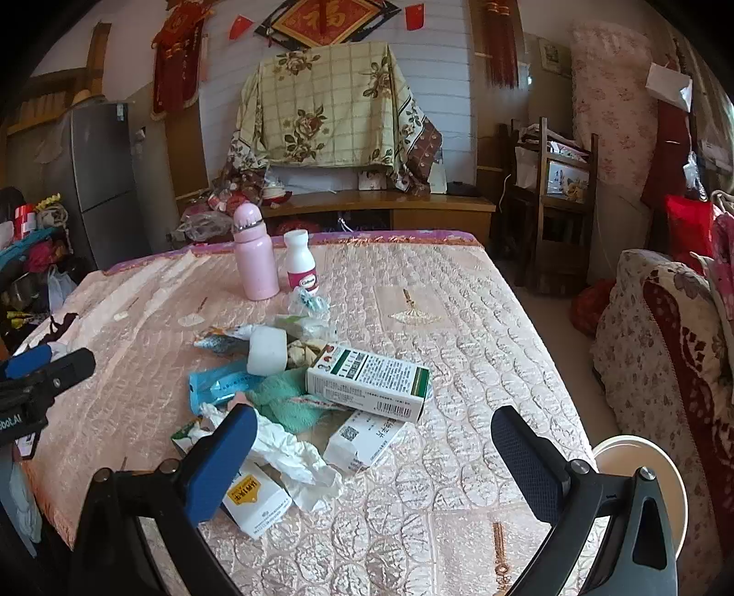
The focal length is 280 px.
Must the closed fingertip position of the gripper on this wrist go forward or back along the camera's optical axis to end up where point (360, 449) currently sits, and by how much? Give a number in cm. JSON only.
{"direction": "forward", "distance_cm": 9.2}

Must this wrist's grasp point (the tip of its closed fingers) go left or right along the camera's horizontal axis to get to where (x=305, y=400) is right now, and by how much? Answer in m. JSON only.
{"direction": "left", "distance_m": 0.059}

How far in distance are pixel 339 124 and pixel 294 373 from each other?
152.3 centimetres

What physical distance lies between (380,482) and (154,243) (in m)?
2.52

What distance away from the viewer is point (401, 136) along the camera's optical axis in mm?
1250

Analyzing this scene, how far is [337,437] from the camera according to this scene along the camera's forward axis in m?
0.23

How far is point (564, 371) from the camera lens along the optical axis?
33.89 inches

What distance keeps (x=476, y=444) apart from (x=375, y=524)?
0.12m

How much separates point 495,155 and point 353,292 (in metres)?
1.55

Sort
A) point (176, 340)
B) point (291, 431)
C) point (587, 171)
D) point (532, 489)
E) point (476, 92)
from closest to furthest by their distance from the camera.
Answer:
point (532, 489)
point (291, 431)
point (176, 340)
point (587, 171)
point (476, 92)

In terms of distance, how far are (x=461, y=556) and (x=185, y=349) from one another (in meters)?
0.44

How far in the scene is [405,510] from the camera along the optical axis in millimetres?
190

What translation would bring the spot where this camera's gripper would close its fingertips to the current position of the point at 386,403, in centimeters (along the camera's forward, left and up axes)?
(10.2, -1.2, -3.2)

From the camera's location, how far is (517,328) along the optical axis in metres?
0.38

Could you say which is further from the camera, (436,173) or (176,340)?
(436,173)

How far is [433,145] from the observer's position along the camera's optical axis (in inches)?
51.53

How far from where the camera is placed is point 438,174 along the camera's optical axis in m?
1.43

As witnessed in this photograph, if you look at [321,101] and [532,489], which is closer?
[532,489]

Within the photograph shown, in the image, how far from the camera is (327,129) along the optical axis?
128.6 cm

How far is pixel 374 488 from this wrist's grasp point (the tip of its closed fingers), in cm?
13.0

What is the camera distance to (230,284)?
54.5 cm

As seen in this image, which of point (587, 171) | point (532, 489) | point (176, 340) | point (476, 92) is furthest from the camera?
point (476, 92)

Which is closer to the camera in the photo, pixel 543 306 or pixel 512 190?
pixel 543 306

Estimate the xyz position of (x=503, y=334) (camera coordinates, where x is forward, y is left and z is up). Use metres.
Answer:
(0.367, -0.187, -0.018)

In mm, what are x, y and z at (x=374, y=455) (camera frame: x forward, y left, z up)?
(217, -3, -111)

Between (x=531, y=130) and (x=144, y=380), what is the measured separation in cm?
169.8

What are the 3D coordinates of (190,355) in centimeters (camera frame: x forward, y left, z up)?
(35.5, 26.9, -5.0)
